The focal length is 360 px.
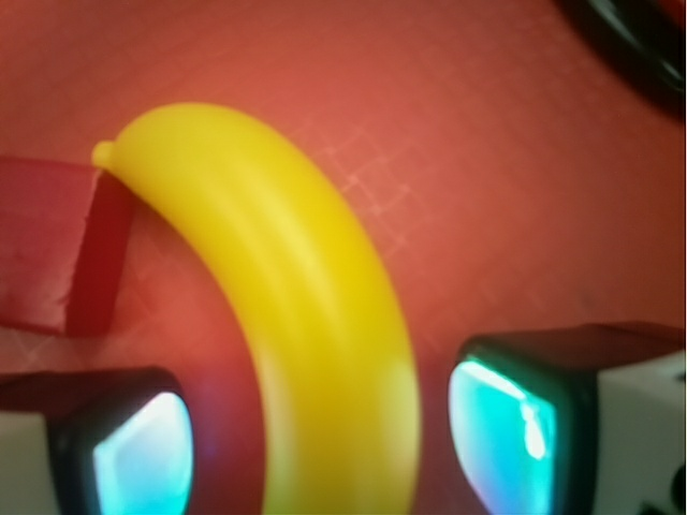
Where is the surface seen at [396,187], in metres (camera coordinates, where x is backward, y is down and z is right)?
(-0.090, -0.019, 0.018)

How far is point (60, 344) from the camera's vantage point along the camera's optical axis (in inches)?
3.09

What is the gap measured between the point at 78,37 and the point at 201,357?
0.09m

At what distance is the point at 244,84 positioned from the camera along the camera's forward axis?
0.299ft

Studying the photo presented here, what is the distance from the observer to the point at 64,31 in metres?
0.09

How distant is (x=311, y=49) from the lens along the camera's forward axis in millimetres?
94

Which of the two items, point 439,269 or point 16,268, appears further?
point 439,269

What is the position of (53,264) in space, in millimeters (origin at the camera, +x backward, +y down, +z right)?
(-63, 0, -51)

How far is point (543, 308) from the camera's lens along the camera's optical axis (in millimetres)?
88

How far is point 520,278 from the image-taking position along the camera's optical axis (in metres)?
0.09

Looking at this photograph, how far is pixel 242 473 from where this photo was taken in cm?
7.7

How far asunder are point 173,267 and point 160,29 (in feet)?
0.22

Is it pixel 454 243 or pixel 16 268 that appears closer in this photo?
pixel 16 268

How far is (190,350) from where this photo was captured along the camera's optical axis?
8.0cm

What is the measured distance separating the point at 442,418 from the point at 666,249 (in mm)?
82

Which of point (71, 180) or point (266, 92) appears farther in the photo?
point (266, 92)

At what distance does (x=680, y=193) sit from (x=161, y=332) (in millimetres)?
150

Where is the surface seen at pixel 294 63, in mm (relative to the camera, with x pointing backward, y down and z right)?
(-93, -53, -9)

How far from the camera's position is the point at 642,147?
9.7 cm

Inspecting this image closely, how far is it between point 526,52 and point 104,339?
0.14 metres

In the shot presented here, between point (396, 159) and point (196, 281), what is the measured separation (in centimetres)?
5.8
